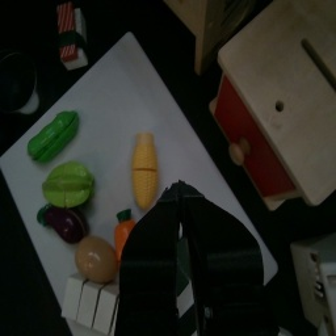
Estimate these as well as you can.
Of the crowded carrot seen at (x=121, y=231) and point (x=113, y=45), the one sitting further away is point (x=113, y=45).
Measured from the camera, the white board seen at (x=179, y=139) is 30.3 centimetres away.
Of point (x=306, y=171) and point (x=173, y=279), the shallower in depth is point (x=173, y=279).
